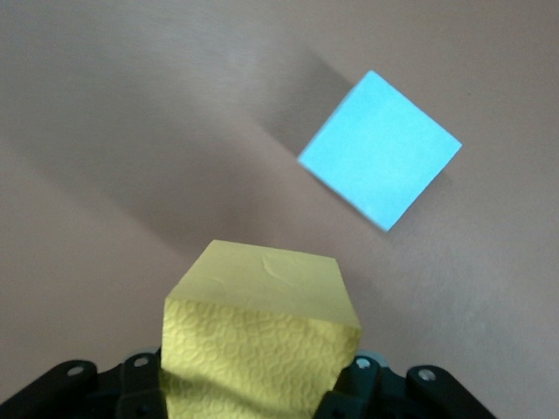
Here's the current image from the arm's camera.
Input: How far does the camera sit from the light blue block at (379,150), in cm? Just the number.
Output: 17.0
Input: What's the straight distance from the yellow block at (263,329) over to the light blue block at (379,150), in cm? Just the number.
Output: 11.0
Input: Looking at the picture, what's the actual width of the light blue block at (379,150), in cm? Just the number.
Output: 6.0
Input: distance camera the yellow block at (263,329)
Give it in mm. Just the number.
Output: 101
